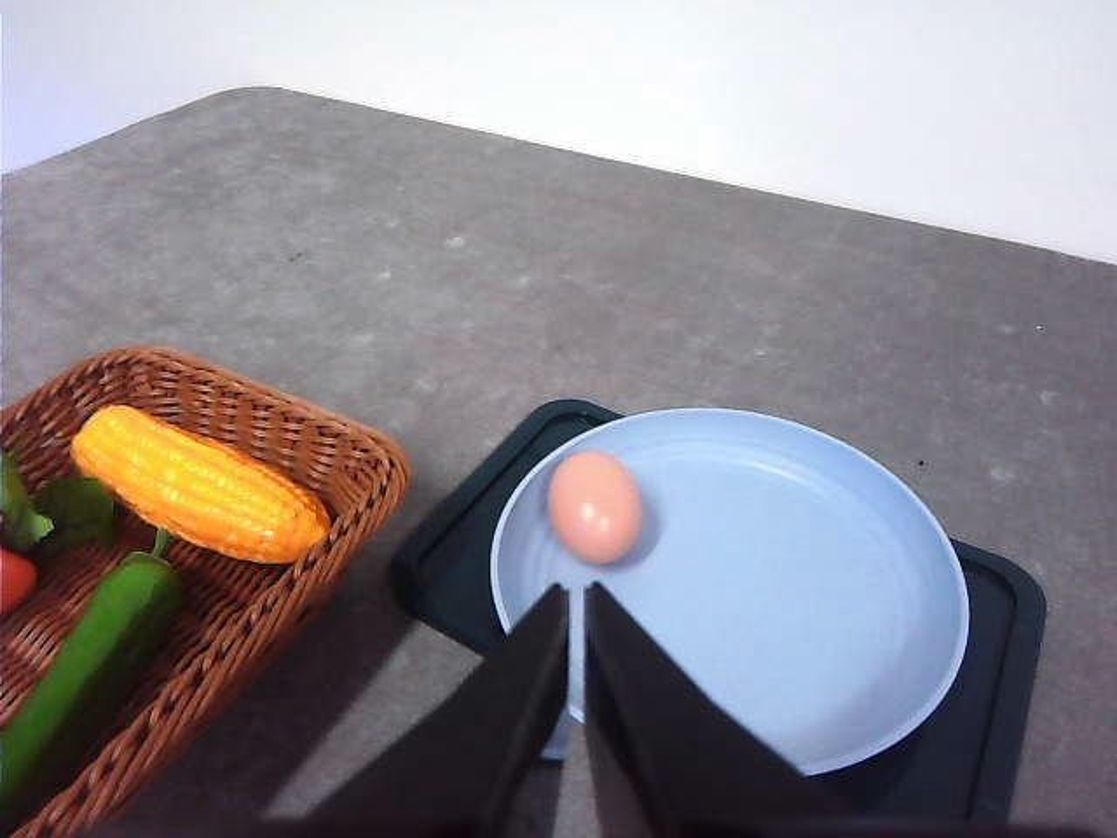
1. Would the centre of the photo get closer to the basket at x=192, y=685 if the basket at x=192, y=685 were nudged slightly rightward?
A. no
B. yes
B.
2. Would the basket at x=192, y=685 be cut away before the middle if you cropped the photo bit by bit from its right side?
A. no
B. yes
A.
